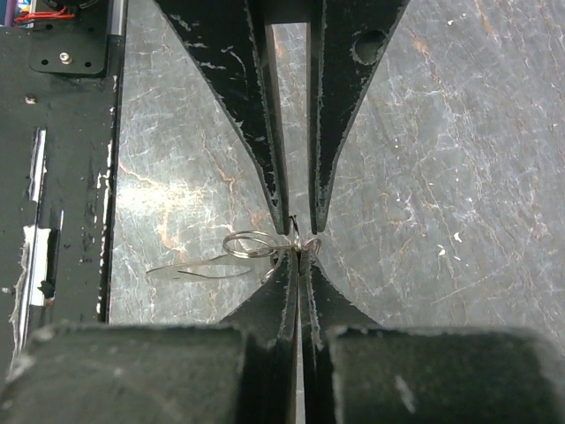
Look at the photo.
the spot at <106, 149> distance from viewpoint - 0.38 m
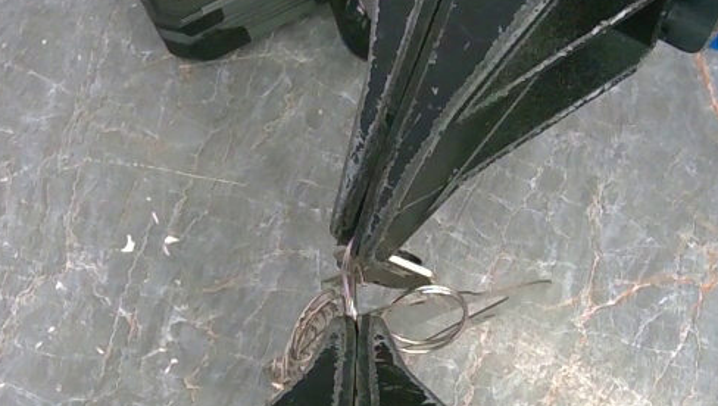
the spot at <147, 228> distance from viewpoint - 0.39 m
